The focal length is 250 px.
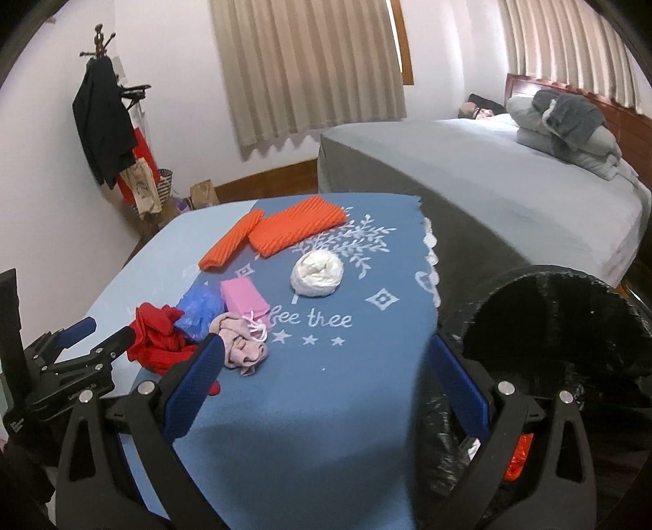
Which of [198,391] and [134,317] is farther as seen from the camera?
[134,317]

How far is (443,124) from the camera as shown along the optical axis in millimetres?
1380

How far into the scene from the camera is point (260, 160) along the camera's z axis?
2.001 metres

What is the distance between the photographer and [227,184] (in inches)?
79.19

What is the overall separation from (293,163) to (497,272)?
201.5cm

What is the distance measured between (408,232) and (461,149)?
2.620 feet

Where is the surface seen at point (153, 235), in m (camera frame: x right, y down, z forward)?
(-1.150, -0.207, 1.345)

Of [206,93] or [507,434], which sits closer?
[507,434]

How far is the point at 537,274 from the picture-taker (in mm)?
210

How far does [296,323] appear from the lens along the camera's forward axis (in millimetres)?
251

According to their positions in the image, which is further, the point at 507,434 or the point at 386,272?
the point at 386,272

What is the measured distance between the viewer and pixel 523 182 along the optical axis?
0.546 m

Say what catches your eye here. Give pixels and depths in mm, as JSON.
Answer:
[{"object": "bunched pale pink cloth", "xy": [241, 343], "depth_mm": 203}, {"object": "two-tone blue cloth", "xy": [326, 391], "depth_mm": 186}]

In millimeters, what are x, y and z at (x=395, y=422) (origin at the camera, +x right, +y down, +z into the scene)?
(51, 116, 156)

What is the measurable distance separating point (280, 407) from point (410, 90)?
2.683 meters

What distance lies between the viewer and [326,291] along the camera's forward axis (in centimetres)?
26.6

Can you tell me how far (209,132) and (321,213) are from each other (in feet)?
6.402

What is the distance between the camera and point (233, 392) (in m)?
0.194
